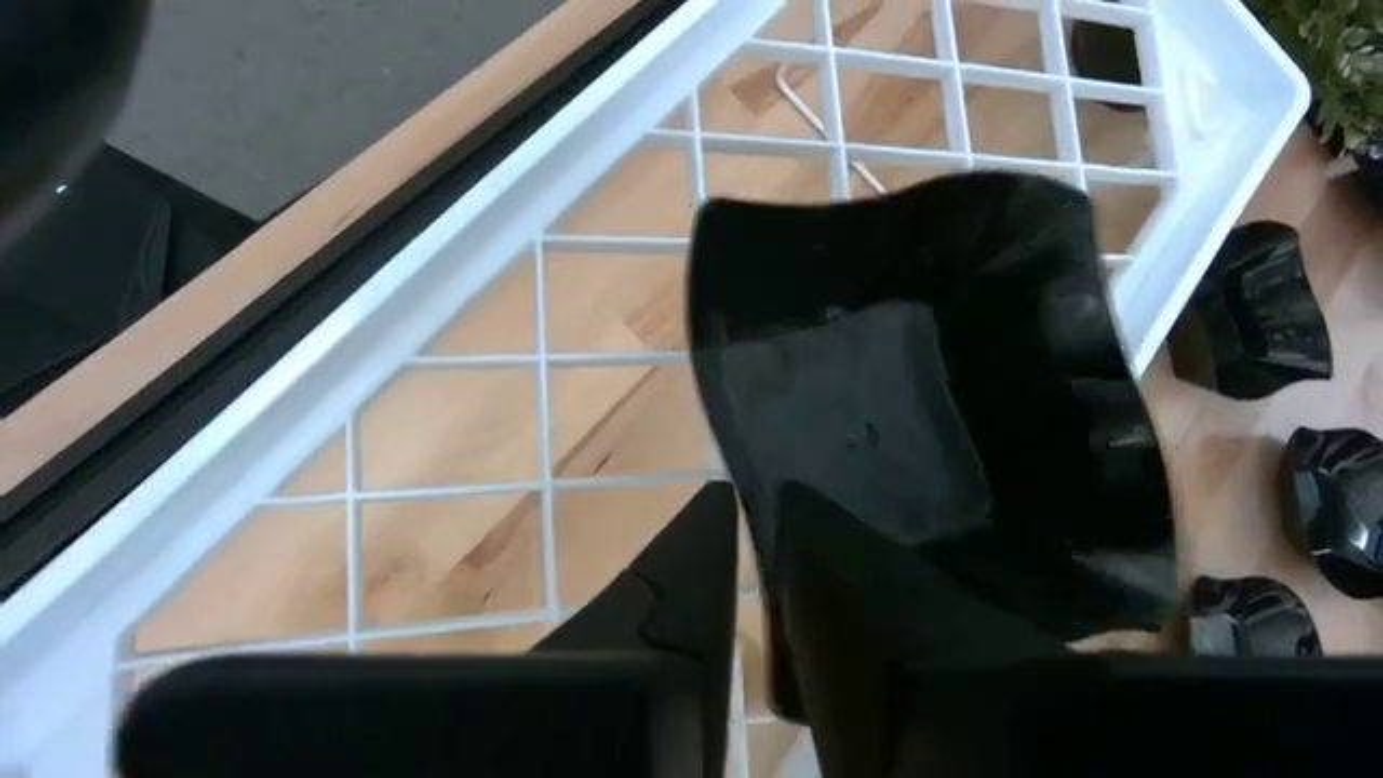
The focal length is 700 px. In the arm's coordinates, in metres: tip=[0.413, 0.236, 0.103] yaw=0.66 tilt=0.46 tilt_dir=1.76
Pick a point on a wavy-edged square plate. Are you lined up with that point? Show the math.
Wavy-edged square plate: pixel (930, 411)
Spot straight below the gripper: (627, 468)
Offset right in the picture: about 0.031 m
Offset up in the picture: about 0.017 m
Picture right, in the arm's axes = (cos(yaw), sin(yaw)) = (cos(0.66), sin(0.66)) = (0.790, 0.613)
Picture up, in the arm's axes = (-sin(yaw), cos(yaw)) = (-0.613, 0.790)
Move = offset right * picture right + offset up * picture up = 0.031 * (0.790, 0.613) + 0.017 * (-0.613, 0.790) = (0.014, 0.032) m
New position = tip + move = (0.413, 0.236) + (0.014, 0.032) = (0.427, 0.268) m
Length of the move = sqrt(0.014^2 + 0.032^2) = 0.035 m
Lined up (within 0.02 m)? 0.035 >= 0.02, so no
